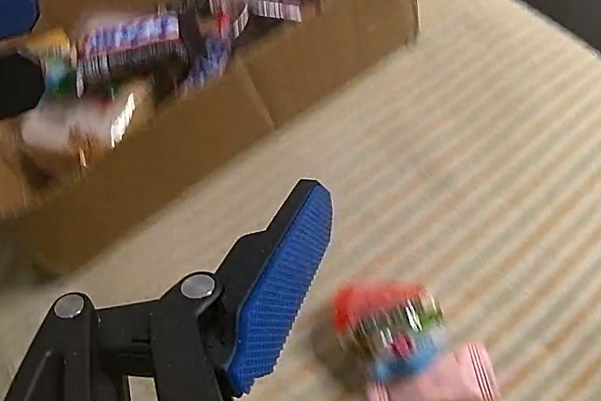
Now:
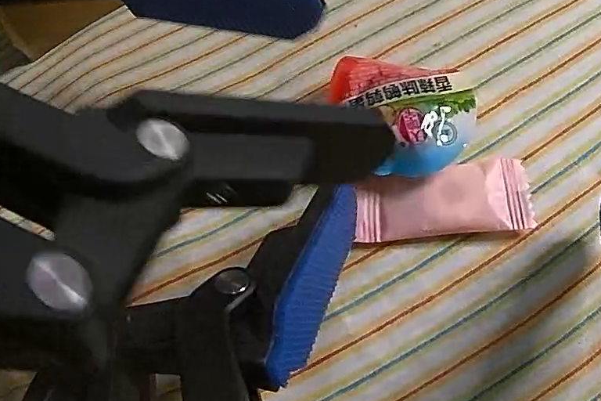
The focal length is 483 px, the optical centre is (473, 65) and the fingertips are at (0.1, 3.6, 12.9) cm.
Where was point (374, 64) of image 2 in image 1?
[363, 292]
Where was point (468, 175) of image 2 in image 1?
[447, 364]
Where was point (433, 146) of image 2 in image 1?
[417, 354]
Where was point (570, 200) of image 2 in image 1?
[526, 369]
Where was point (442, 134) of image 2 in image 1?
[422, 345]
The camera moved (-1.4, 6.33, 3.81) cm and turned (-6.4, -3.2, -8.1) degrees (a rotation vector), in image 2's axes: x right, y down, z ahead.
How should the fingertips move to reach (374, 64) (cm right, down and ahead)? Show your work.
In image 1: (363, 292)
Lens distortion: too large to triangulate
Estimated depth: about 14.1 cm
Right of the camera = (x - centre x) * depth / focal length = (374 - 473) * 14.1 / 483 = -2.9 cm
Down from the camera = (y - centre y) * depth / focal length = (64 - 65) * 14.1 / 483 = 0.0 cm
Offset = (right, down, depth) - fingertips = (-2.9, 0.0, 14.1) - (0.1, 3.6, 12.9) = (-3.0, -3.6, 1.2) cm
Between the fingers? no
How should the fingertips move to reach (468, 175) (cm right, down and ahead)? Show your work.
In image 1: (447, 364)
Lens distortion: too large to triangulate
Estimated depth: about 13.2 cm
Right of the camera = (x - centre x) * depth / focal length = (468 - 473) * 13.2 / 483 = -0.1 cm
Down from the camera = (y - centre y) * depth / focal length = (175 - 65) * 13.2 / 483 = 3.0 cm
Offset = (right, down, depth) - fingertips = (-0.1, 3.0, 13.2) - (0.1, 3.6, 12.9) = (-0.2, -0.6, 0.3) cm
Between the fingers? yes
